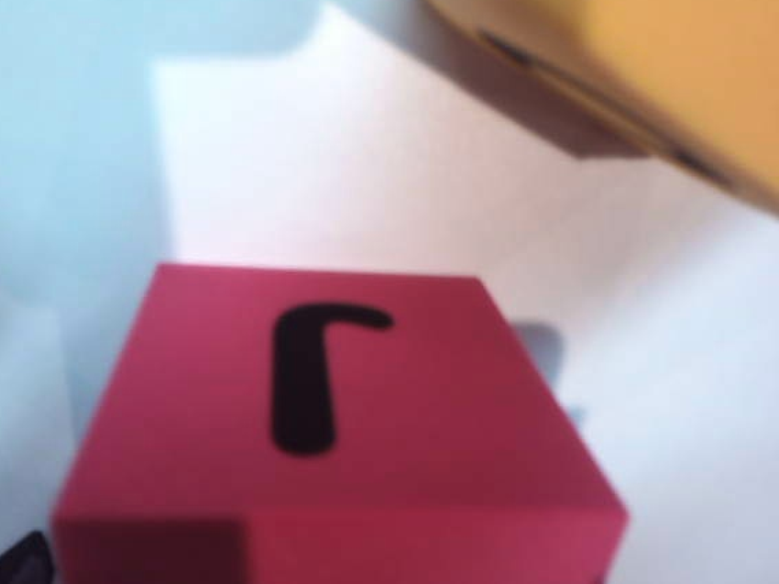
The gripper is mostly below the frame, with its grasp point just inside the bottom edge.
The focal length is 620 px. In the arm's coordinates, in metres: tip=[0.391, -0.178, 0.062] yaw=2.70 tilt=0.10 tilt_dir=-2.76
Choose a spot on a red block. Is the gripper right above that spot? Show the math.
Red block: at (253, 493)
Going straight down, the gripper lands at: (295, 470)
Offset right in the picture ≈ -0.002 m
Offset up in the picture ≈ 0.037 m, ignoring height (the point only appears below the landing spot because of the viewpoint)
Picture right, in the arm's axes = (cos(yaw), sin(yaw)) = (cos(2.70), sin(2.70)) = (-0.904, 0.427)
Picture up, in the arm's axes = (-sin(yaw), cos(yaw)) = (-0.427, -0.904)
Move = offset right * picture right + offset up * picture up = -0.002 * (-0.904, 0.427) + 0.037 * (-0.427, -0.904) = (-0.014, -0.034) m
New position = tip + move = (0.391, -0.178) + (-0.014, -0.034) = (0.377, -0.212) m
Length of the move = sqrt((-0.014)^2 + (-0.034)^2) = 0.037 m
Lined up (within 0.02 m)? 0.037 >= 0.02, so no
